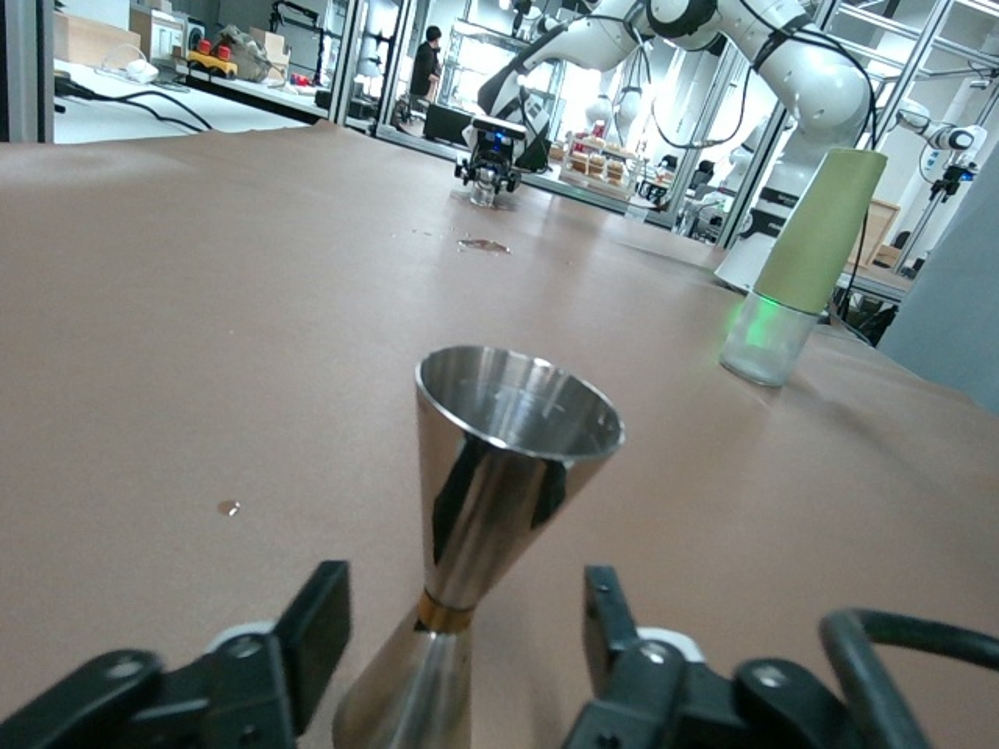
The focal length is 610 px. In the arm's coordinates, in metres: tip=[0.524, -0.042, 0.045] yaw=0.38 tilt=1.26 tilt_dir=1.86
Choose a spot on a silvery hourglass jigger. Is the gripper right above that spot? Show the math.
Silvery hourglass jigger: at (486, 515)
Spot straight below the gripper: (463, 617)
Offset right in the image: about -0.006 m (measured in the arm's xy plane; from this camera angle, the point appears right of the landing spot)
Offset up in the image: about -0.019 m (measured in the arm's xy plane; from this camera angle, the point appears above the landing spot)
Image right, in the arm's axes = (cos(yaw), sin(yaw)) = (cos(0.38), sin(0.38)) = (0.929, 0.371)
Image up, in the arm's axes = (-sin(yaw), cos(yaw)) = (-0.371, 0.929)
Move = offset right * image right + offset up * image up = -0.006 * (0.929, 0.371) + (-0.019) * (-0.371, 0.929) = (0.001, -0.020) m
Goal = tip + move = (0.524, -0.042) + (0.001, -0.020) = (0.525, -0.062) m
Length of the move = sqrt(0.001^2 + (-0.020)^2) = 0.02002 m
Lined up (within 0.02 m)? 0.02002 >= 0.02, so no
